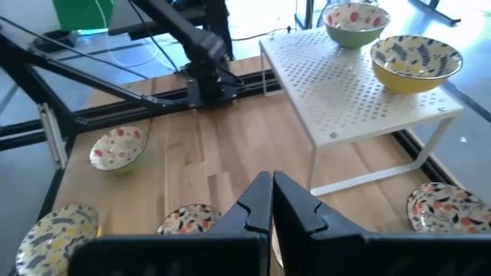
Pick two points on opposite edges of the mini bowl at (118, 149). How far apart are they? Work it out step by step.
Actual span ≈ 10.6 cm
Edge pixels: (108, 171), (127, 126)
Span in pixels = sqrt((127 - 108)^2 + (171 - 126)^2) = 49 px
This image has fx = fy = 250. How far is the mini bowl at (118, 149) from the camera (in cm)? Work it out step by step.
Distance = focal length * actual span / span in pixels = 250 * 10.6 / 49 = 54.1 cm
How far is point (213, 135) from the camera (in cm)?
58.9
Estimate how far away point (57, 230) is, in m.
0.432
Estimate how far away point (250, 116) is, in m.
0.620
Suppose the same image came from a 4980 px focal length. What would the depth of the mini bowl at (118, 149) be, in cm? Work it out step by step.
Distance = focal length * actual span / span in pixels = 4980 * 10.6 / 49 = 1077.3 cm
